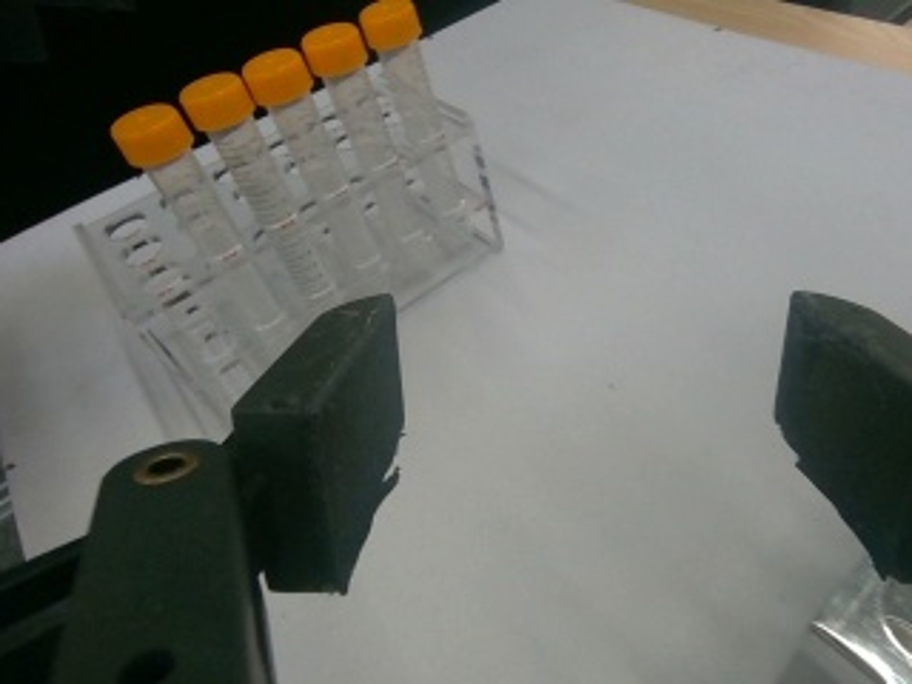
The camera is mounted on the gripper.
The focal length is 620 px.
The span of the orange cap at column 149, row 135 from edge to edge is 21 millimetres.
